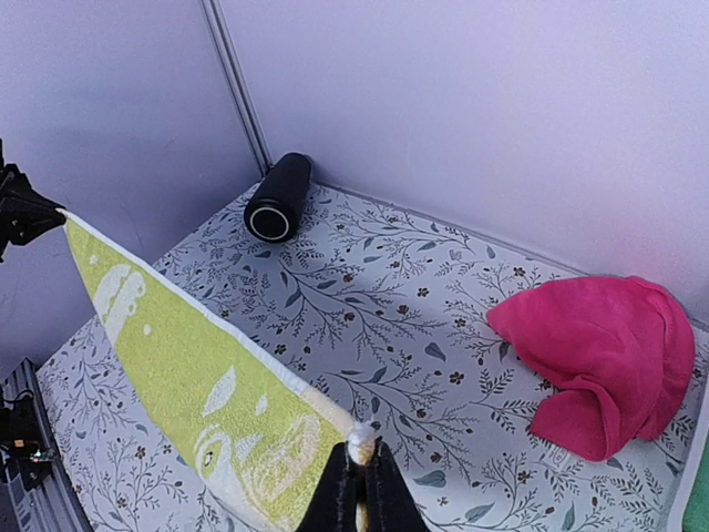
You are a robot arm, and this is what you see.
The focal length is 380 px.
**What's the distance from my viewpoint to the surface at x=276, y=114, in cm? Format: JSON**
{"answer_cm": 75.5}

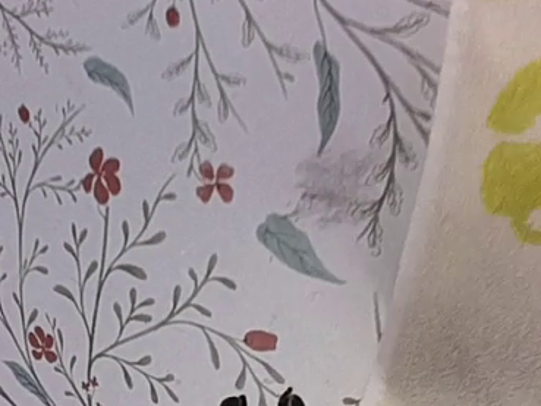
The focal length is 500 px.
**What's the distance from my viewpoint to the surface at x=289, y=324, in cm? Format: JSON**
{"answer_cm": 15.7}

